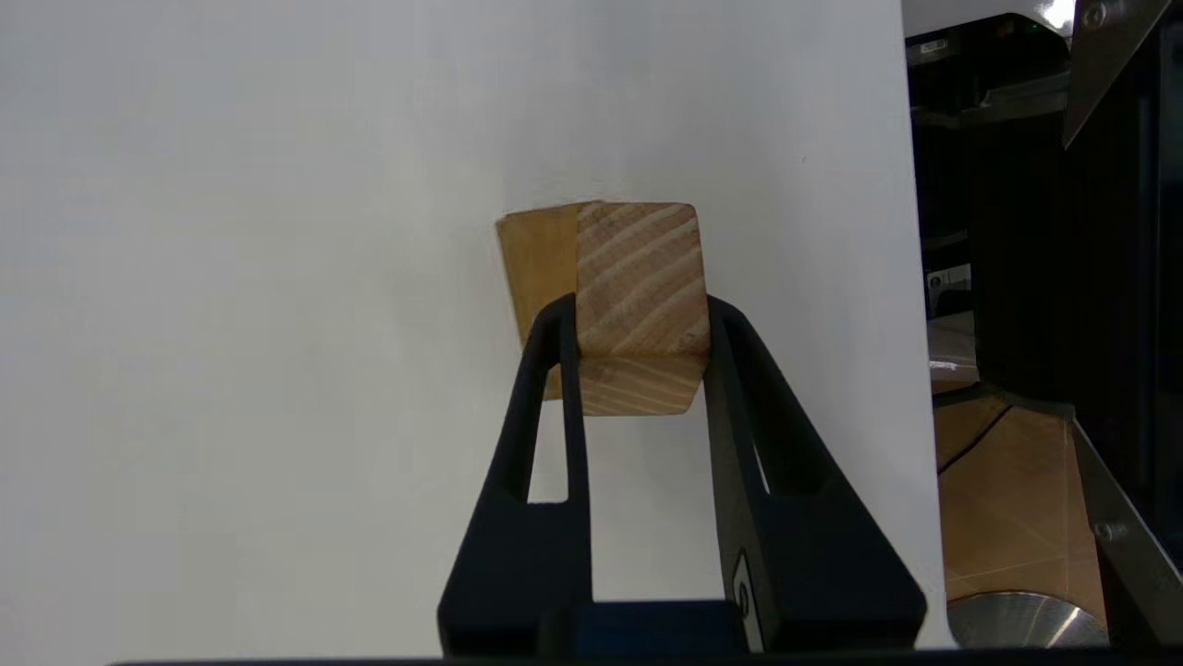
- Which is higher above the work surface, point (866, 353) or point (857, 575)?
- Point (857, 575) is higher.
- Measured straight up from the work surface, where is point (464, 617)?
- Its height is 6.6 in.
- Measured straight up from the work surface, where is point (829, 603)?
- Its height is 6.7 in.
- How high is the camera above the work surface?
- It's 8.8 in up.
